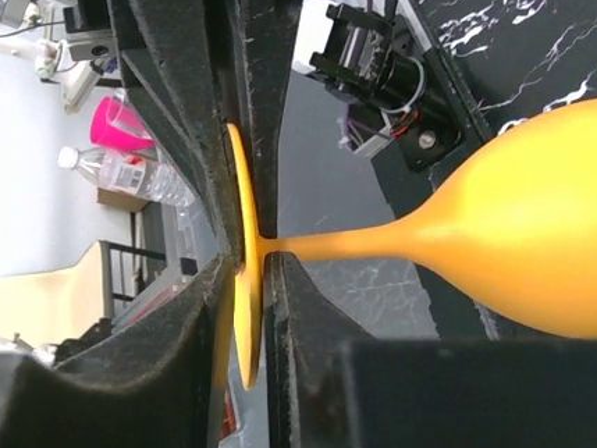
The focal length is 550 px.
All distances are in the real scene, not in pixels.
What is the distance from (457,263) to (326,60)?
371 millimetres

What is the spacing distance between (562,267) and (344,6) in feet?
1.308

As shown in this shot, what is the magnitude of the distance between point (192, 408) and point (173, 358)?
0.011 m

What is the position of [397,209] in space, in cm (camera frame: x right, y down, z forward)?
(10.6, -1.6, 59.5)

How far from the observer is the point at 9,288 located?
211.7 cm

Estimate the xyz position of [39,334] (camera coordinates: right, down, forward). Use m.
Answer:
(-0.991, 0.422, 2.071)

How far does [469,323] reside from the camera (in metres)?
0.508

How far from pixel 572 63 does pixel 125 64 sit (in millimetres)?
434

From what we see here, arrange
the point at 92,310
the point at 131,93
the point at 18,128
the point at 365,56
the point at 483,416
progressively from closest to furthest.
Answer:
the point at 483,416 < the point at 131,93 < the point at 365,56 < the point at 92,310 < the point at 18,128

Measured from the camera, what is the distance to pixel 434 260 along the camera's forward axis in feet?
0.549

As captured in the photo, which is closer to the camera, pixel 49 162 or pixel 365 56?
pixel 365 56

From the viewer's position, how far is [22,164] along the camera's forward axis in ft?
8.100

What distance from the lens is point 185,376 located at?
7.7 cm

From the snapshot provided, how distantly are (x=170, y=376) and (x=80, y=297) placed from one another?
2236 mm

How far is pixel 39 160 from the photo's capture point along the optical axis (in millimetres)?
2526

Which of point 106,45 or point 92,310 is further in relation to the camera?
point 92,310

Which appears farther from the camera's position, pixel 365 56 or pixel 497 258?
pixel 365 56

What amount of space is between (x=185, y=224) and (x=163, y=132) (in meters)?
0.767

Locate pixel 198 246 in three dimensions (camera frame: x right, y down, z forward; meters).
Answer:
(-0.164, 0.037, 0.894)

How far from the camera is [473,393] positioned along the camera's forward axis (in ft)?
0.109

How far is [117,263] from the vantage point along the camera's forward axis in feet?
7.734

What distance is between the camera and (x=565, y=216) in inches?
5.85

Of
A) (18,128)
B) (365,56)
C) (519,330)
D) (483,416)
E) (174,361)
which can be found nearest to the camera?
(483,416)
